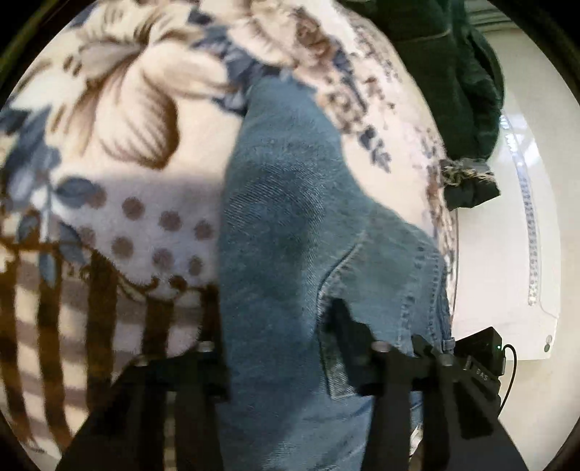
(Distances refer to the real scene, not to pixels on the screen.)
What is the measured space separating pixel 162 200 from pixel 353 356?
0.111 m

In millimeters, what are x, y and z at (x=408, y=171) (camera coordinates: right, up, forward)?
(185, 116, 302)

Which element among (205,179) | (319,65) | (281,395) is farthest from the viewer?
(319,65)

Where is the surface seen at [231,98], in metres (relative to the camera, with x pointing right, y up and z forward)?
(-0.040, 0.097, 0.120)

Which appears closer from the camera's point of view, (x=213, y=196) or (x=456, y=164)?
(x=213, y=196)

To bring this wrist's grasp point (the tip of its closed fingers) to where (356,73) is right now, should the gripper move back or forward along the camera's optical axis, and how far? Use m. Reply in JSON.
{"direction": "forward", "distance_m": 0.101}

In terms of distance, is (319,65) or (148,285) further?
(319,65)

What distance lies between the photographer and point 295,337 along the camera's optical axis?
9.4 cm

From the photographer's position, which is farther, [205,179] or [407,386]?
[205,179]

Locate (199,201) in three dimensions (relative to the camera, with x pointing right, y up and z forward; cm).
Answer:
(-4.9, 2.3, 11.0)

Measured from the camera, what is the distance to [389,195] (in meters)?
0.248

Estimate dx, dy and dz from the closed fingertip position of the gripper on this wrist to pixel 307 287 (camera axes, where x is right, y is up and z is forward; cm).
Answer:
(0.8, 1.5, -2.8)

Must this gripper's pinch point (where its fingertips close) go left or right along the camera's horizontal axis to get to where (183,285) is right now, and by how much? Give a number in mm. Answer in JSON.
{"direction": "left", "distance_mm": 55}

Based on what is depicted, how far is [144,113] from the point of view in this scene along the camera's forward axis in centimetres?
8.4

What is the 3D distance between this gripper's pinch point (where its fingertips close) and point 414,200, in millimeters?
284

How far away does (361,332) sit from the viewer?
3.39 inches

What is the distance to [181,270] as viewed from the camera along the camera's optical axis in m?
0.103

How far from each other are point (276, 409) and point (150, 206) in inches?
4.59

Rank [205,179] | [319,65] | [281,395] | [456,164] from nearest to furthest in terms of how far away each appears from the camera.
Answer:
[281,395] < [205,179] < [319,65] < [456,164]

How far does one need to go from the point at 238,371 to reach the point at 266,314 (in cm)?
3.0

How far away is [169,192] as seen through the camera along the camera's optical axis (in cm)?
9.9

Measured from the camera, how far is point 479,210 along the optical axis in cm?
58.7

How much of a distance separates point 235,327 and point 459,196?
0.639 m

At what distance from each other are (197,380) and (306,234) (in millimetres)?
80

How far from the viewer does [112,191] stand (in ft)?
0.257

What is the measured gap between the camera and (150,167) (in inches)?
3.57

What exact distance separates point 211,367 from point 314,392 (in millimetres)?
56
